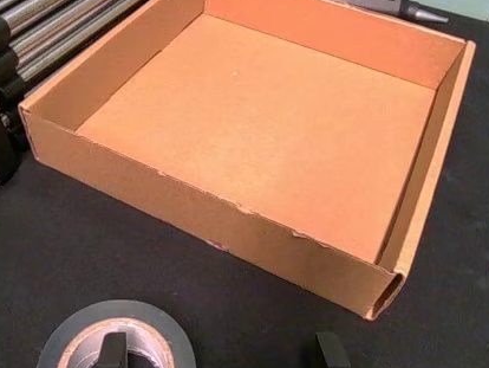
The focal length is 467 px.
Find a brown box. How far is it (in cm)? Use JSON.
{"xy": [202, 213], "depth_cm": 22.0}
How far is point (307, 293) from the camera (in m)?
0.221
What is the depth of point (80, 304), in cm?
21.2
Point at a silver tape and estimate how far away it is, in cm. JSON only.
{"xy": [78, 337], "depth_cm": 18.9}
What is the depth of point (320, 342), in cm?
17.4
